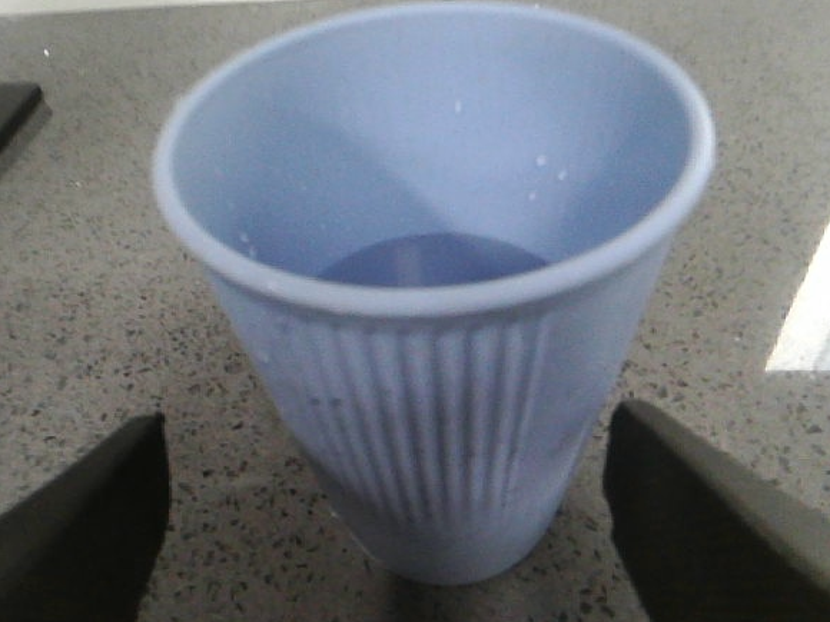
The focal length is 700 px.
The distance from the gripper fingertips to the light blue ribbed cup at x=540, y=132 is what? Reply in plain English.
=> Straight-line range from the fingertips to the light blue ribbed cup: 68 millimeters.
